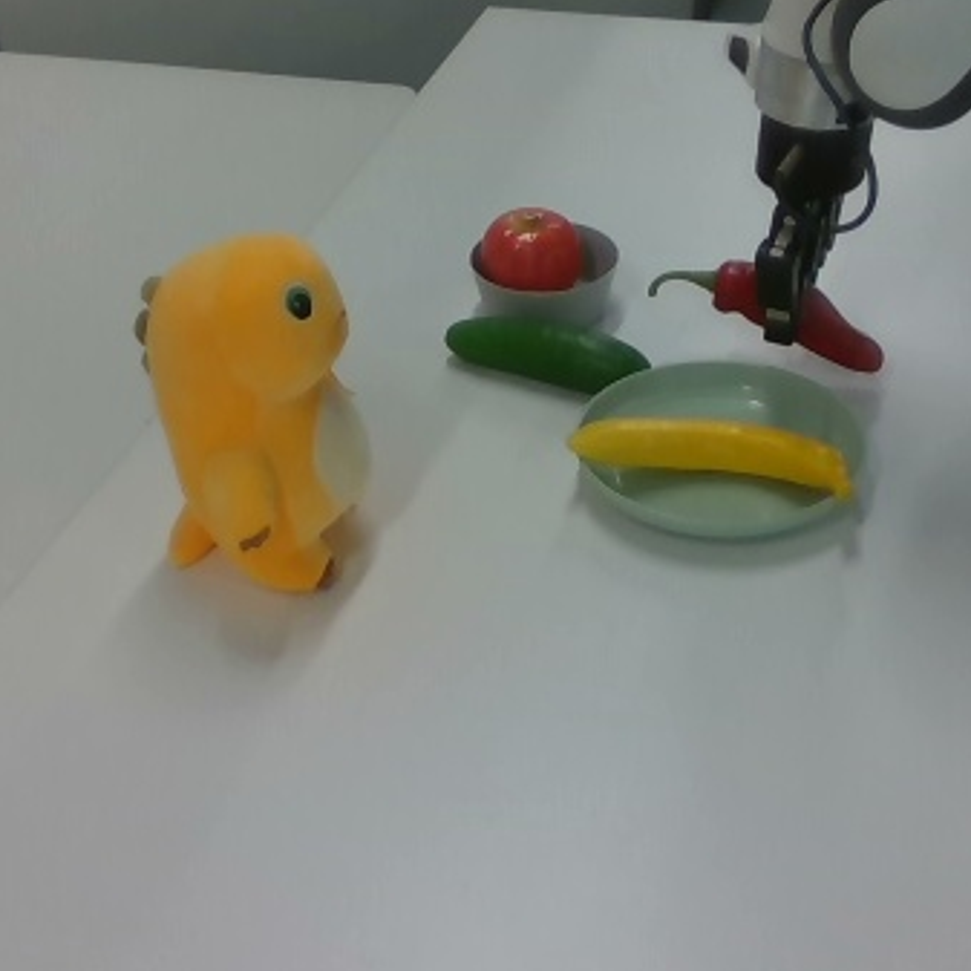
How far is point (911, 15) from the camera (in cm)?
99.4
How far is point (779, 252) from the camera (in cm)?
120.1
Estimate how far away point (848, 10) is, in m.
1.026
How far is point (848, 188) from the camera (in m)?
1.199
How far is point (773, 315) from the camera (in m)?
1.271
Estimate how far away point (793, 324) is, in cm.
127.6
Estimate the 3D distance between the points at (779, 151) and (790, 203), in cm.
3.8
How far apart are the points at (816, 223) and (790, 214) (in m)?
0.026
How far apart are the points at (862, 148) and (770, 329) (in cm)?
15.2
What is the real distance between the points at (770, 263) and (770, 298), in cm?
4.0
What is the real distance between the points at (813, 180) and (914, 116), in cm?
16.0
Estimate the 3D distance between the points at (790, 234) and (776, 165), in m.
0.048
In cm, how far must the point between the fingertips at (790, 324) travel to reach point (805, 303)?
2.1
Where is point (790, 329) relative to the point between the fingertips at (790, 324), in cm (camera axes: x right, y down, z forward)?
-0.6, 0.7, -2.7
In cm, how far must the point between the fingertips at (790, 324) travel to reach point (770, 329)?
3.5
